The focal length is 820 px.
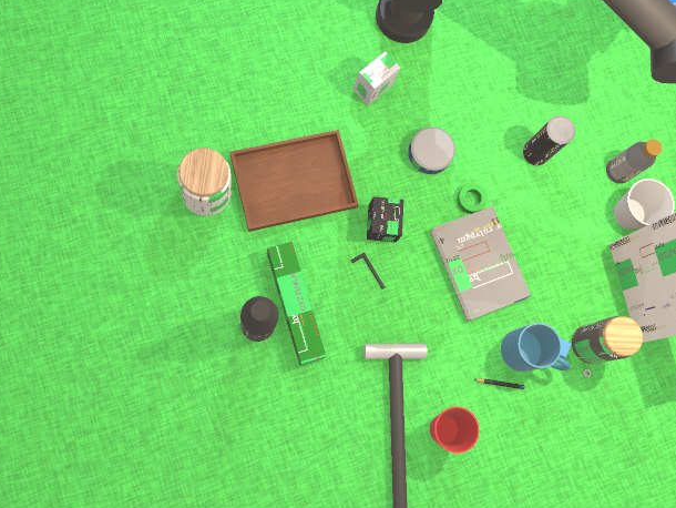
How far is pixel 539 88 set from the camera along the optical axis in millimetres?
1614

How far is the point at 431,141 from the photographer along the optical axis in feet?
5.00

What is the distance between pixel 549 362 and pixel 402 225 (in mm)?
359

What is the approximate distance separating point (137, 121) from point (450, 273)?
0.64 m

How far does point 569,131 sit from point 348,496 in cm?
75.0

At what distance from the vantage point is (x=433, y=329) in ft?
4.88

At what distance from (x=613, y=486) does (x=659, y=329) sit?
294 mm

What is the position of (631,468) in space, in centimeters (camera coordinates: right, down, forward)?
(53.2, 38.9, 148.0)

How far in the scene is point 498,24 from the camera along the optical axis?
1.63 m

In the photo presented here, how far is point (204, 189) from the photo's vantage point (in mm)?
1355

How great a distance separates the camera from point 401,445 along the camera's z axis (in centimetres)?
141.4

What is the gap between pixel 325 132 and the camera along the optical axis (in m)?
1.52

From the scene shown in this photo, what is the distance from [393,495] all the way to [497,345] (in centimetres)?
32.9

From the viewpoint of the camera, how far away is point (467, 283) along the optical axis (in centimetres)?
148.7

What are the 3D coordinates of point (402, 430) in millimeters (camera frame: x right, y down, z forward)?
(113, 308, 1421)

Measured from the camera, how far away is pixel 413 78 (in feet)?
5.20

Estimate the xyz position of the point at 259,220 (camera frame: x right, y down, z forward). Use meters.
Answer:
(-0.142, -0.062, 1.488)

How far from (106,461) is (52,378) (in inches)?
6.66
